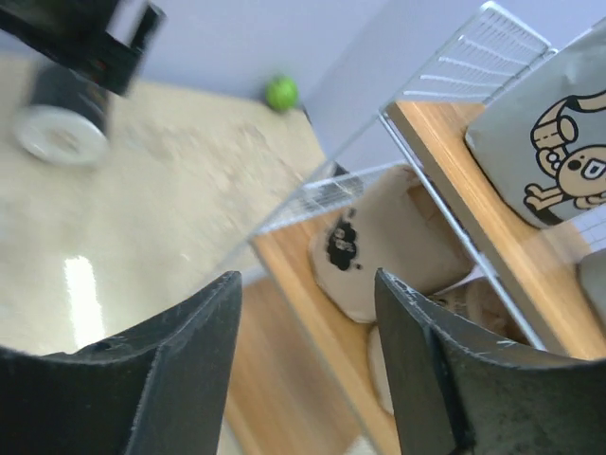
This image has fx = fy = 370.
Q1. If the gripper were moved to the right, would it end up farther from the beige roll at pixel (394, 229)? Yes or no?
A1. no

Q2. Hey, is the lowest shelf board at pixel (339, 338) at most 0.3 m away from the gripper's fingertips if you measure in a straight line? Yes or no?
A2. yes

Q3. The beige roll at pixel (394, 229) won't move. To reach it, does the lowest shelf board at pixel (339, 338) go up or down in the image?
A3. up

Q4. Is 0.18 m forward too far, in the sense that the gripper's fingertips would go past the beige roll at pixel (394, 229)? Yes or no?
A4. yes

